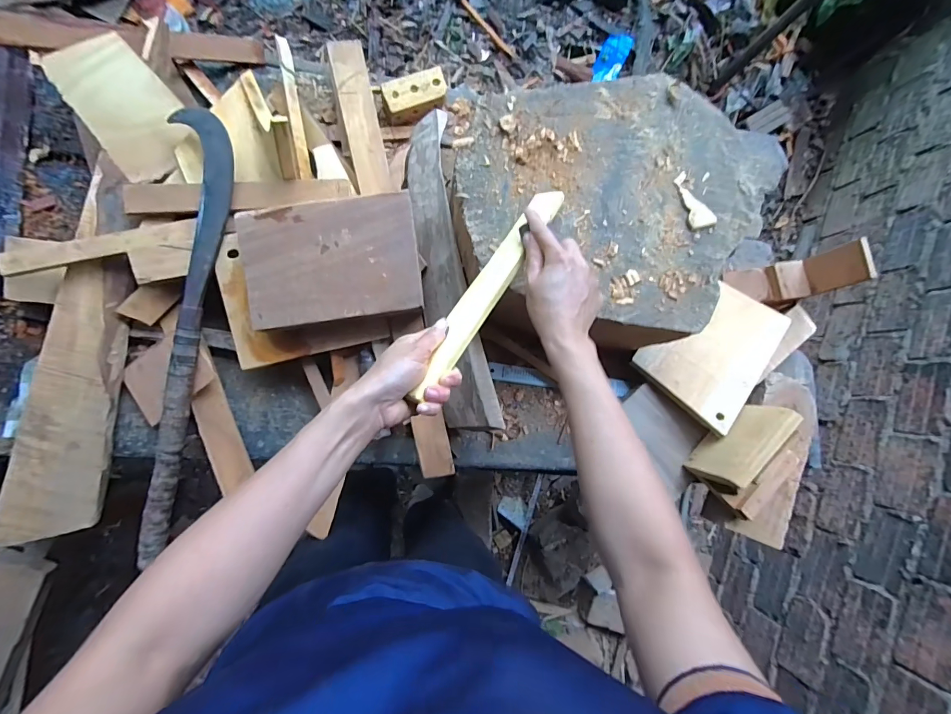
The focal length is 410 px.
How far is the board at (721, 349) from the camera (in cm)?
69.3
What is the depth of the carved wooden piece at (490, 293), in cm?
45.7
